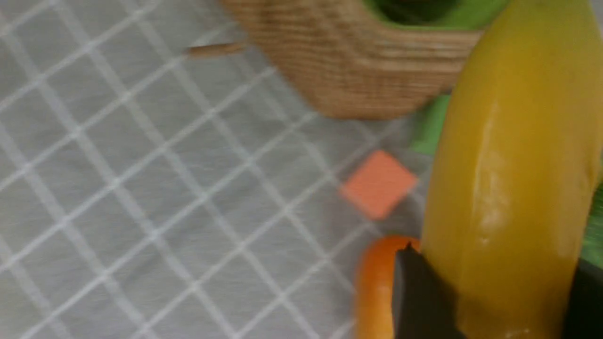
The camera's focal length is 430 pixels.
[INFO] the banana at [513, 155] distance to camera: 8.5 cm
[INFO] lens-to-point [319, 190] distance: 31.9 cm
[INFO] depth at point [239, 280]: 30.8 cm
[INFO] point [115, 262] camera depth: 30.6 cm
[INFO] point [189, 323] distance from viewpoint: 30.3 cm
[INFO] distance point [232, 166] to the banana at [513, 155]: 25.3 cm
[INFO] point [232, 166] camera range: 31.8 cm
[INFO] 3D distance between point [120, 187] and point [189, 323]: 11.0 cm
